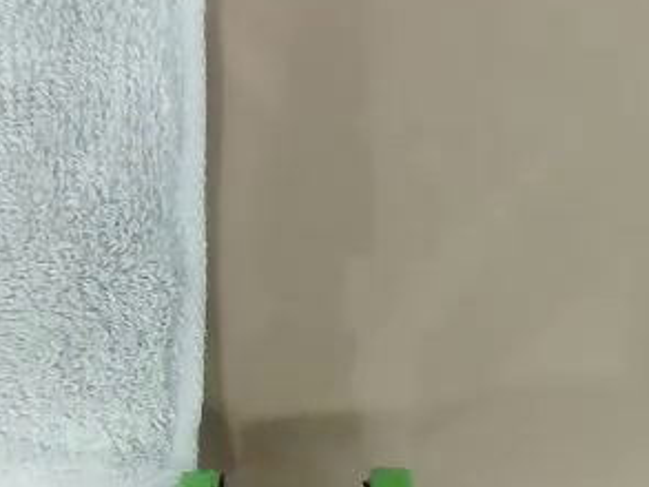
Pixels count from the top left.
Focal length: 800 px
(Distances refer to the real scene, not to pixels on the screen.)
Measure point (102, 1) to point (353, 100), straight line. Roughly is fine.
I'd say 2 inches.

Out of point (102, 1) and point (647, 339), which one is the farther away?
Point (647, 339) lies farther out.

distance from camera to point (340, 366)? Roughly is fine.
Looks like 6 inches.

